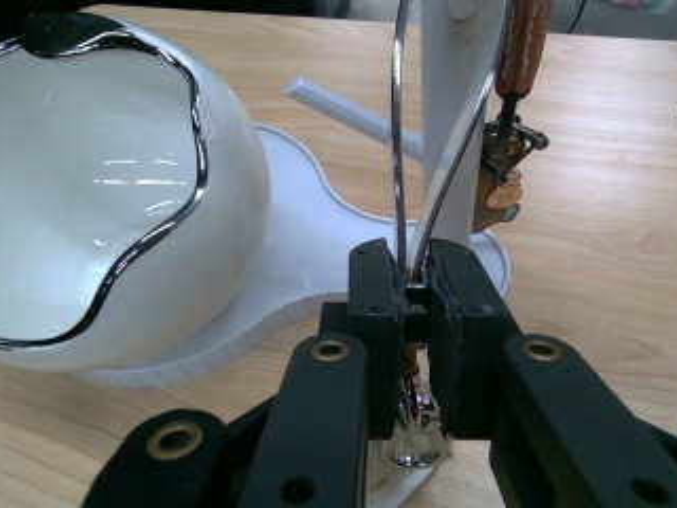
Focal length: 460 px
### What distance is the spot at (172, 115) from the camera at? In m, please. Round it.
0.20

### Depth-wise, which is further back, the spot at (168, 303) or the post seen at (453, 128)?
spot at (168, 303)

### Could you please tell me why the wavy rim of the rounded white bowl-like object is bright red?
The wavy rim is actually shiny silver, not red.

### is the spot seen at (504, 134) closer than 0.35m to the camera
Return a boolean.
True

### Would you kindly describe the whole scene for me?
A dark gripper reaches in from the bottom of the view and its jaws are closed around or near thin, shiny metal pieces. Behind it, a rounded white bowl-like object with a wavy silver rim sits on a curvy white base, beside an upright white post. A brown stitched item with metal fittings hangs near the post, and everything is on a light wood-grain table.

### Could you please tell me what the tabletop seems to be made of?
Wood or wood-effect laminate.

